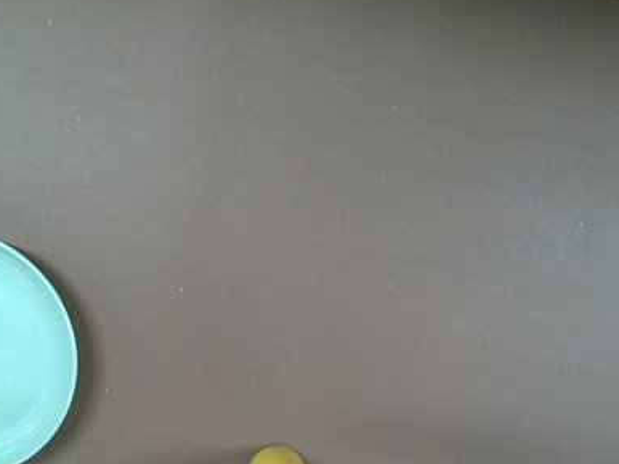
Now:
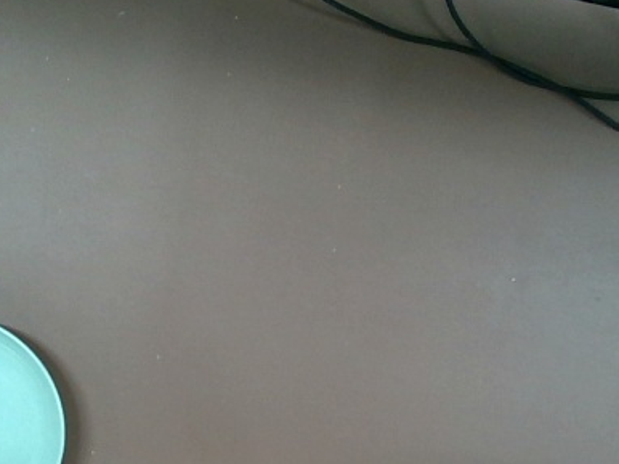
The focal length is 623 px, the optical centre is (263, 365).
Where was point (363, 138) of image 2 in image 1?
[426, 52]
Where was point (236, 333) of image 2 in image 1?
[269, 267]
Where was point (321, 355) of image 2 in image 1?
[361, 297]
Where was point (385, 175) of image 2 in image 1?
[448, 96]
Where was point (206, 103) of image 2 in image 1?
[249, 0]
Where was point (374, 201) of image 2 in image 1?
[433, 126]
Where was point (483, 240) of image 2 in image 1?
[552, 177]
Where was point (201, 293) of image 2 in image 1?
[232, 220]
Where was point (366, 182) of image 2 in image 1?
[426, 103]
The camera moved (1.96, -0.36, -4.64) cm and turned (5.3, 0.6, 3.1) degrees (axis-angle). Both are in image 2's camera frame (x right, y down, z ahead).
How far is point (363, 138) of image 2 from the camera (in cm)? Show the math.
Match in image 1: (426, 52)
Lens distortion: small
With the camera's turn undone = (426, 52) rotated by (-5.3, -0.6, -3.1) degrees = (398, 114)
Shift in x = 398 − 363 = 35 px
Pixels from centre = 398 − 263 = 135 px
Depth = (focal length × move right − pixels from centre × move ahead) ÷ shift = (623 × 1.96 − 135 × (-4.64)) ÷ 35 = (1221.08 − (-626.4)) ÷ 35 = 1847.48 ÷ 35 = 52.8 cm
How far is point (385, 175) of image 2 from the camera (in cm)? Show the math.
Match in image 1: (448, 96)
Lens distortion: small
With the camera's turn undone = (448, 96) rotated by (-5.3, -0.6, -3.1) degrees = (422, 154)
Shift in x = 422 − 385 = 37 px
Pixels from centre = 422 − 263 = 159 px
Depth = (focal length × move right − pixels from centre × move ahead) ÷ shift = (623 × 1.96 − 159 × (-4.64)) ÷ 37 = (1221.08 − (-737.76)) ÷ 37 = 1958.84 ÷ 37 = 52.9 cm
